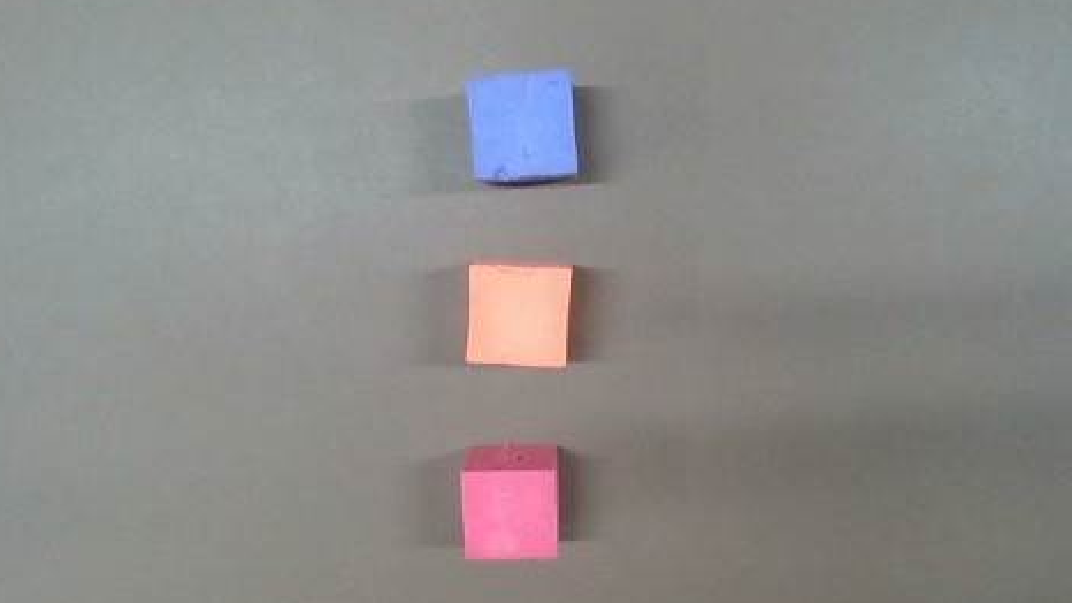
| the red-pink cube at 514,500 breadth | 6.3 cm. |
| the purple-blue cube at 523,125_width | 6.2 cm. |
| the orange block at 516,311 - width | 6.2 cm. |
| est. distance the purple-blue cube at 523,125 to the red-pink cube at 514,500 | 22.8 cm. |
